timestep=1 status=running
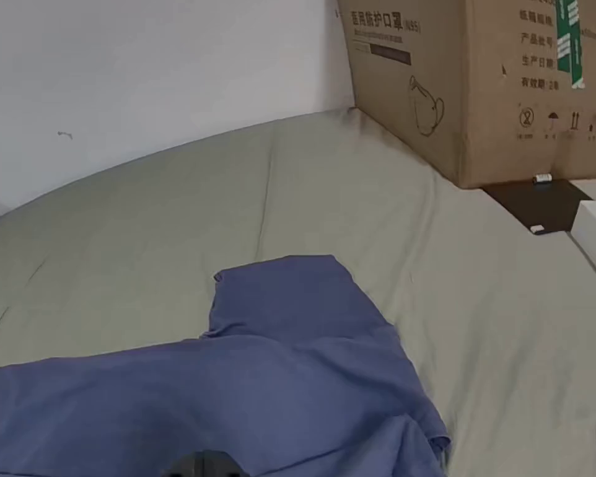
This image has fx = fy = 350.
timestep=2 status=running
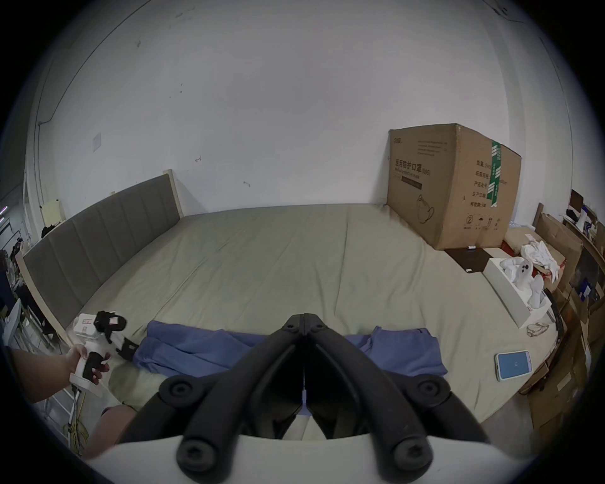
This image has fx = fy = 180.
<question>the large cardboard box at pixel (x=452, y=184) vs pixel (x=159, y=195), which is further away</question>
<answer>pixel (x=159, y=195)</answer>
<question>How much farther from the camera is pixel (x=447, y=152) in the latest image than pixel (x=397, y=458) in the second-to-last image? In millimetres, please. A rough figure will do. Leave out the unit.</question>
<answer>193</answer>
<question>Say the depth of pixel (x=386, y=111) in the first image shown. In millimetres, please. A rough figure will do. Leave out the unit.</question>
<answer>921</answer>
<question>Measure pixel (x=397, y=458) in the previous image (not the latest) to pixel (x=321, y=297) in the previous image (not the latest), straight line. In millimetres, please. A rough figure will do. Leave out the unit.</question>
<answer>219</answer>
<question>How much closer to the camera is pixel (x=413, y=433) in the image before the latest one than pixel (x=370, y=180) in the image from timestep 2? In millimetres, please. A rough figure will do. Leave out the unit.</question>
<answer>781</answer>
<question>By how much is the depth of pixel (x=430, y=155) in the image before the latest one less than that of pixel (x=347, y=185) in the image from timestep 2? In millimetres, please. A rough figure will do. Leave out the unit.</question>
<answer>324</answer>
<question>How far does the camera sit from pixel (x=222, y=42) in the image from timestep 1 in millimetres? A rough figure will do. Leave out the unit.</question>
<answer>944</answer>
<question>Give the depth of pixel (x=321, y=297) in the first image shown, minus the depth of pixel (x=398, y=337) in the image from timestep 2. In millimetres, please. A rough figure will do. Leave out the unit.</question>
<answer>151</answer>
